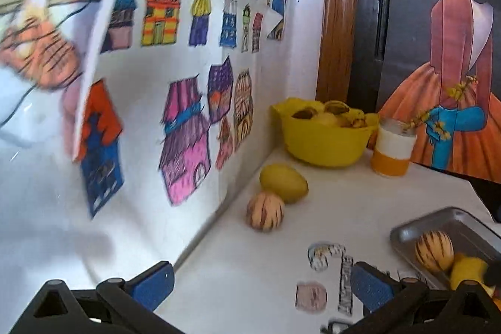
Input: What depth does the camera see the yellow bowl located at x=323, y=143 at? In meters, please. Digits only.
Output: 0.48
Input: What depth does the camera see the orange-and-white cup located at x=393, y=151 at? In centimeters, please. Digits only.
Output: 49
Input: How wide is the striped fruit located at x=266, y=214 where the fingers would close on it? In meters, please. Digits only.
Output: 0.05
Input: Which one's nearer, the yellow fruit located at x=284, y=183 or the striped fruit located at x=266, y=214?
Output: striped fruit
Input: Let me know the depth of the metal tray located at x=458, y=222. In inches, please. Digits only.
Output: 15
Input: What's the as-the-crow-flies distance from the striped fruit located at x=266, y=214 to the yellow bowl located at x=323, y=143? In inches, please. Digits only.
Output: 8
